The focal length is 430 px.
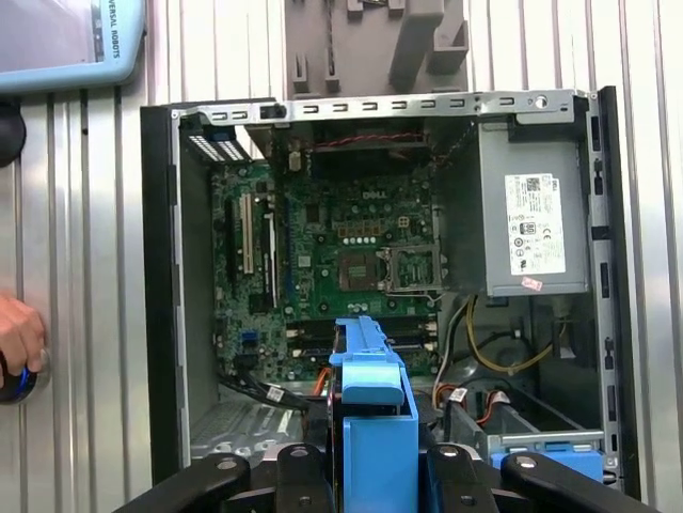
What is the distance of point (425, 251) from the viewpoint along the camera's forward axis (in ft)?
1.516

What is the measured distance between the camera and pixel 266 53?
0.495 metres

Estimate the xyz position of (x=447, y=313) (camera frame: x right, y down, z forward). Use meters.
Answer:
(0.121, 0.058, 0.472)

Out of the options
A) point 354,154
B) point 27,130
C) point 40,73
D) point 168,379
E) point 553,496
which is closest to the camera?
point 553,496

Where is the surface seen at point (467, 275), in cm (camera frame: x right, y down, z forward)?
(11.5, 1.2, 37.6)

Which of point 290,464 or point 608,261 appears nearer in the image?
point 290,464

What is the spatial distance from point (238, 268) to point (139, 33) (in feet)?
0.928

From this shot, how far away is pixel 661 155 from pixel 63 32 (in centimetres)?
69.8

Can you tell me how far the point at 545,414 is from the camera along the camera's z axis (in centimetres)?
38.1

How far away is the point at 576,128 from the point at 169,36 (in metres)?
0.452

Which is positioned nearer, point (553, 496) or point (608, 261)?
point (553, 496)

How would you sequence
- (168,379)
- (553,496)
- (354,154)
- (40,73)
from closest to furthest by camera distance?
1. (553,496)
2. (168,379)
3. (354,154)
4. (40,73)

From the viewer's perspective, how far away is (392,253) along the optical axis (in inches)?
18.17

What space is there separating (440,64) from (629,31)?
0.237 m

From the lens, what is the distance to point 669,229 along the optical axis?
1.598ft

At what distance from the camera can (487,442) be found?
0.320 m

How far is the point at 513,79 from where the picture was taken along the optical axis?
49.4 centimetres

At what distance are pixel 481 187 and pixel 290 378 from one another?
0.922ft

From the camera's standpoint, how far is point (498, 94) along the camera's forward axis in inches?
12.48

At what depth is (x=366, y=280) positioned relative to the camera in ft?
1.521

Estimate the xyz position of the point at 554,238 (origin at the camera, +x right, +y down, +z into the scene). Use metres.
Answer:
(0.167, -0.017, 0.326)

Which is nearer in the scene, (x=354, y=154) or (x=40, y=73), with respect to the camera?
(x=354, y=154)

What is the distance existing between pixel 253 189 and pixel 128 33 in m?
0.218
